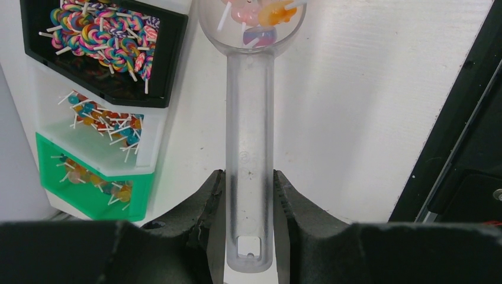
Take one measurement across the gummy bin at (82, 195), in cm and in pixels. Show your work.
Real size ≈ 19.1 cm
Edges: (39, 167), (147, 205)
Apparent size = √((147 - 39)² + (205 - 167)²) = 114 px
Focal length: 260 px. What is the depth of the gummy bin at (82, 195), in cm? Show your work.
Depth = focal length · real size / apparent size = 260 · 19.1 / 114 = 43.6 cm
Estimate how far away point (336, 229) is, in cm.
6.7
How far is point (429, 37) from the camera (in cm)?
23.8
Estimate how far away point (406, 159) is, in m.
0.293
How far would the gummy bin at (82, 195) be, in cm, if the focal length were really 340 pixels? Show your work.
Depth = focal length · real size / apparent size = 340 · 19.1 / 114 = 57.0 cm
